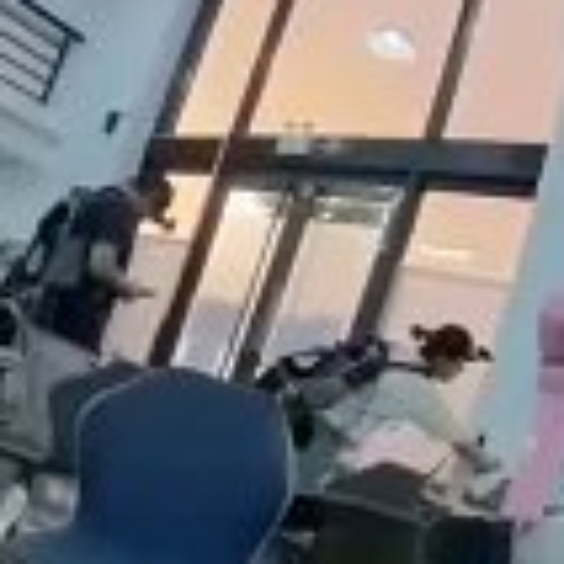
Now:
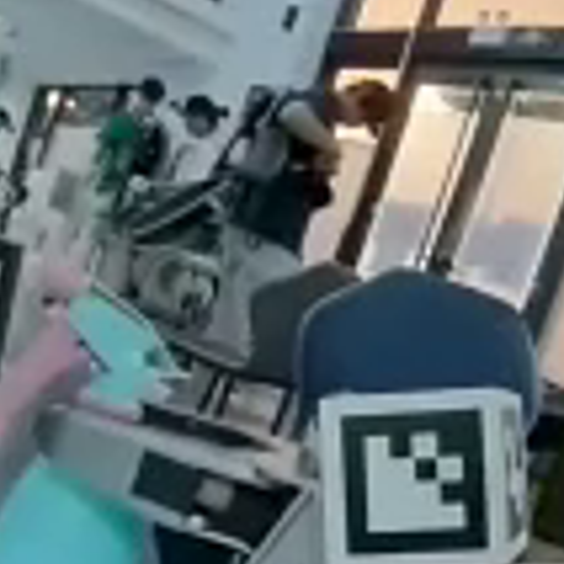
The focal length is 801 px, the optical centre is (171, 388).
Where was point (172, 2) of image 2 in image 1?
out of view
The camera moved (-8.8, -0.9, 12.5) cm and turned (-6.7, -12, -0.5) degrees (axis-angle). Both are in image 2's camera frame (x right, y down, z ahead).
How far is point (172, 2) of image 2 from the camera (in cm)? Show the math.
Same point in image 1: out of view, so can't triangulate
Estimated depth ≈ 603.0 cm
